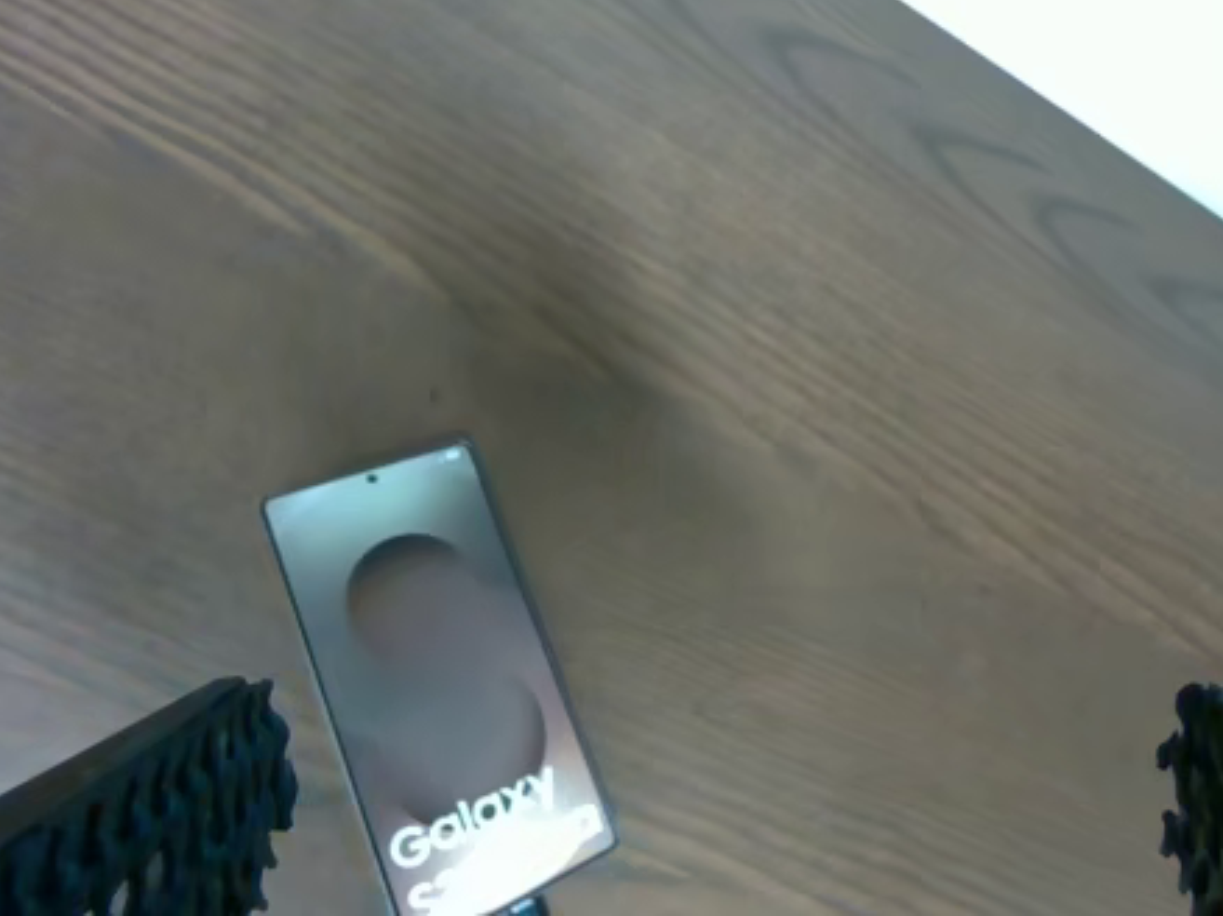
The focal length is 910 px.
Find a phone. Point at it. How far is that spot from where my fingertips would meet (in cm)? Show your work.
Where the fingertips would meet: at (739, 737), depth ≈ 9.5 cm
Phone: at (478, 794), depth ≈ 31.2 cm
Ahead = object depth - fingertip depth = 31.2 - 9.5 = 21.7 cm
Right of the fingertips ≈ -9.2 cm
Down from the fingertips ≈ 9.7 cm
Total distance = sqrt(ahead^2 + right^2 + down^2) = sqrt(21.7^2 + (-9.2)^2 + 9.7^2) = 25.5 cm
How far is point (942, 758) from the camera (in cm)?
41.0
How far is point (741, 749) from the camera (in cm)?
37.0
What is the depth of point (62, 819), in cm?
6.4
